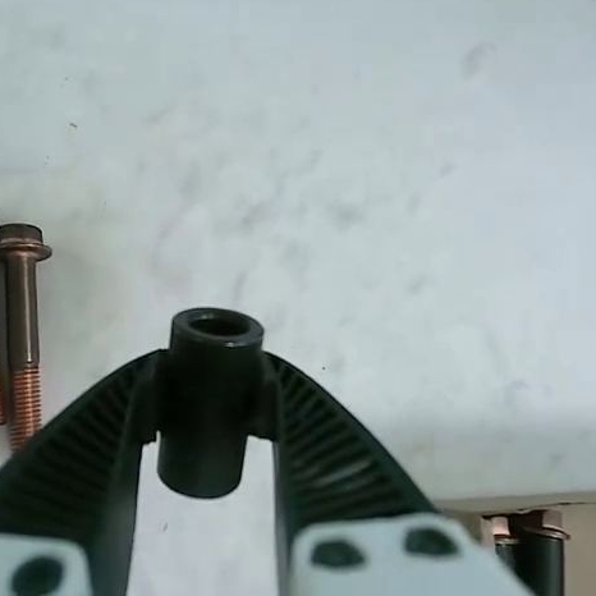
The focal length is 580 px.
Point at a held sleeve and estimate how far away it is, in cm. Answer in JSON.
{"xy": [209, 411], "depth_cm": 12.2}
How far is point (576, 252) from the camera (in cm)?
29.0
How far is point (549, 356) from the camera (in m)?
0.264
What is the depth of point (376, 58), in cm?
29.6
